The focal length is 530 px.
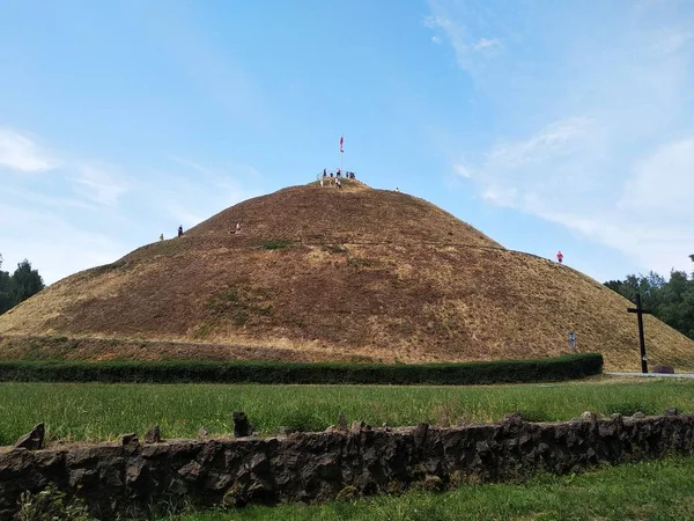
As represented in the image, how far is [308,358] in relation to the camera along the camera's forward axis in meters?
36.9

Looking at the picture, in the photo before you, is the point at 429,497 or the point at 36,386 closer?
the point at 429,497

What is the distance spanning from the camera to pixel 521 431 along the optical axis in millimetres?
8852

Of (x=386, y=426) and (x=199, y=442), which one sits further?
(x=386, y=426)

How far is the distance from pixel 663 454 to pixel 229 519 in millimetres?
8602

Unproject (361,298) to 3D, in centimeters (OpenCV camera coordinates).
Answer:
(125, 325, 4603)

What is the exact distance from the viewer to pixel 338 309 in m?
44.2

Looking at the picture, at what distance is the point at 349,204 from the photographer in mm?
69500

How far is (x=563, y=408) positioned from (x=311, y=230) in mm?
49174

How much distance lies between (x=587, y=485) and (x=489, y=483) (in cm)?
152

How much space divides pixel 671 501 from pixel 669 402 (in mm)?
8374

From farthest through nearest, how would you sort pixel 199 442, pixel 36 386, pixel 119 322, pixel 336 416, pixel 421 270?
pixel 421 270
pixel 119 322
pixel 36 386
pixel 336 416
pixel 199 442

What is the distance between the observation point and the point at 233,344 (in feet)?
127

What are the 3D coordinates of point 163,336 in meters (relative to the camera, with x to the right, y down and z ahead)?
(-14.04, 5.80, 40.75)

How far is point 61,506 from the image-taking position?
5.78 metres

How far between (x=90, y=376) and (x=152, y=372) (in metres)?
3.22

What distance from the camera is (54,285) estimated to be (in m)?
58.6

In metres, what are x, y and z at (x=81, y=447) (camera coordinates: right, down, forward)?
(-3.09, 2.17, 6.18)

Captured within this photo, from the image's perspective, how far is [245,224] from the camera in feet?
212

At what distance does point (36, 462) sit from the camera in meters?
5.85

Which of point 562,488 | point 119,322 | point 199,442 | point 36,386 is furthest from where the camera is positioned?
point 119,322

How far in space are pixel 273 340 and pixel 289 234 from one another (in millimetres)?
21948

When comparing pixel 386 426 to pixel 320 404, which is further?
pixel 320 404
